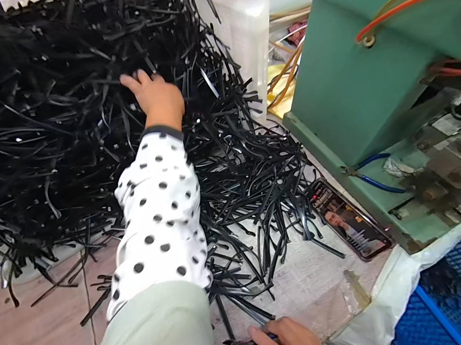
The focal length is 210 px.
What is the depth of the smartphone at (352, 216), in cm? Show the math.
Opposite edges: (312, 182), (380, 253)
Physical size parallel to the image plane ≈ 19.2 cm
Apparent size = √((380 − 312)² + (253 − 182)²) = 98 px
Distance = focal length × physical size / apparent size = 210 × 19.2 / 98 = 41.1 cm
